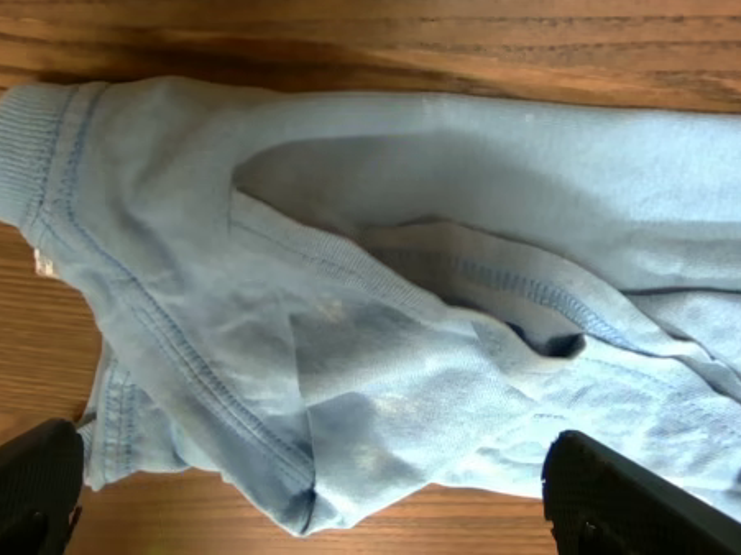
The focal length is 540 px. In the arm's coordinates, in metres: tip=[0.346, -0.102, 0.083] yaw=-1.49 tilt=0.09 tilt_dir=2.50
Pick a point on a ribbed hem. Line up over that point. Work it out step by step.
Ribbed hem: pixel (17, 143)
Where the gripper would land: (327, 267)
Error right in the image ≈ -0.084 m
Error up in the image ≈ 0.032 m
Image right, in the arm's axes = (cos(yaw), sin(yaw)) = (cos(-1.49), sin(-1.49)) = (0.081, -0.997)
Image up, in the arm's axes = (-sin(yaw), cos(yaw)) = (0.997, 0.081)
Move = error right * image right + error up * image up = -0.084 * (0.081, -0.997) + 0.032 * (0.997, 0.081) = (0.025, 0.086) m
Target = tip + move = (0.346, -0.102) + (0.025, 0.086) = (0.371, -0.016) m
Length of the move = sqrt(0.025^2 + 0.086^2) = 0.090 m
Lined up before moving (within 0.02 m)? 0.090 >= 0.02, so no
